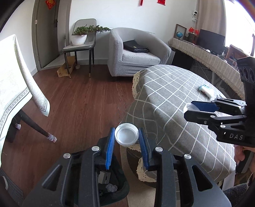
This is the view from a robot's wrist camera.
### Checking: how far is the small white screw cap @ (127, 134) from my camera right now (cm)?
12.6 centimetres

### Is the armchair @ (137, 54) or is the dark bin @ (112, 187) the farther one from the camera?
the armchair

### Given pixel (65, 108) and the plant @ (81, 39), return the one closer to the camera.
pixel (65, 108)

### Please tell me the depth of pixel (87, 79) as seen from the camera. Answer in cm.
116.1 centimetres

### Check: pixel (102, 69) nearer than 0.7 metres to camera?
no

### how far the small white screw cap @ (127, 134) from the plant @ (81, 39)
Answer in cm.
131.3 centimetres

